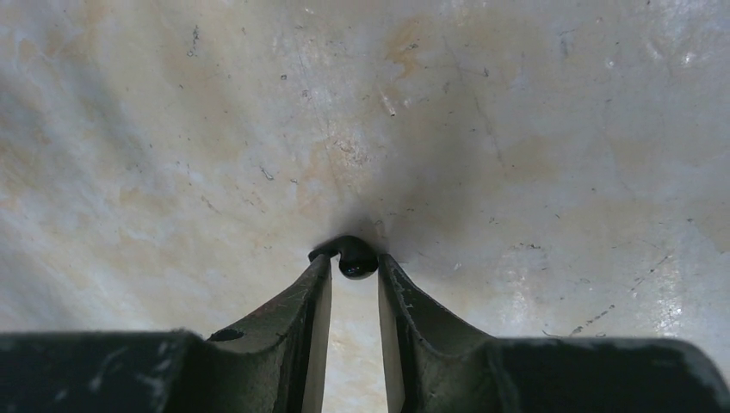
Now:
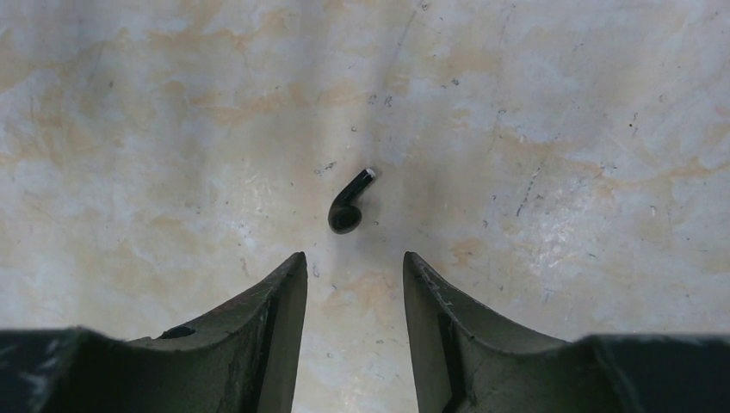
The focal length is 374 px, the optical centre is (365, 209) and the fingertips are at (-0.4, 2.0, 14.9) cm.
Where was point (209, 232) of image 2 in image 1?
[161, 185]
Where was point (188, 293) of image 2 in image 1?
[191, 254]
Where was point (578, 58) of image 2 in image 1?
out of view
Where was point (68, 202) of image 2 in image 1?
[65, 216]
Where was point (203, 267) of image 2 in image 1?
[182, 222]
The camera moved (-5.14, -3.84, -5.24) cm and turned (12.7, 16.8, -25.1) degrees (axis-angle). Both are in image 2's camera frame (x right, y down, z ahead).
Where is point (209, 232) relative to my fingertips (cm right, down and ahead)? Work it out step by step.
In image 1: (161, 185)
Lens distortion: small
With the camera's turn undone = (161, 185) rotated by (-12.7, -16.8, 25.1) degrees = (16, 140)
Disparity in x = 16 - 209 = -193 px
Pixels from centre = 16 - 365 = -349 px
Depth = (focal length × move right - pixels from centre × move ahead) / disparity = (374 × (-5.14) - (-349) × (-5.24)) / (-193) = (-1922.36 - 1828.76) / (-193) = -3751.12 / (-193) = 19.4 cm
Right of the camera = (x - centre x) × depth / focal length = (209 - 365) × 19.4 / 374 = -8.1 cm
Down from the camera = (y - centre y) × depth / focal length = (232 - 209) × 19.4 / 374 = 1.2 cm
From the fingertips = (right, down, depth) - fingertips = (-8.1, 1.2, 19.4) - (-0.4, 2.0, 14.9) = (-7.7, -0.8, 4.5) cm
Between the fingers? no
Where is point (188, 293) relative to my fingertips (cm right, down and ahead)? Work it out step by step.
In image 1: (191, 254)
Lens distortion: small
With the camera's turn undone = (191, 254) rotated by (-12.7, -16.8, 25.1) degrees = (1, 231)
Disparity in x = 1 - 188 = -187 px
Pixels from centre = 1 - 365 = -364 px
Depth = (focal length × move right - pixels from centre × move ahead) / disparity = (374 × (-5.14) - (-364) × (-5.24)) / (-187) = (-1922.36 - 1907.36) / (-187) = -3829.72 / (-187) = 20.5 cm
Right of the camera = (x - centre x) × depth / focal length = (188 - 365) × 20.5 / 374 = -9.7 cm
Down from the camera = (y - centre y) × depth / focal length = (293 - 209) × 20.5 / 374 = 4.6 cm
From the fingertips = (right, down, depth) - fingertips = (-9.7, 4.6, 20.5) - (-0.4, 2.0, 14.9) = (-9.3, 2.6, 5.6) cm
Between the fingers? no
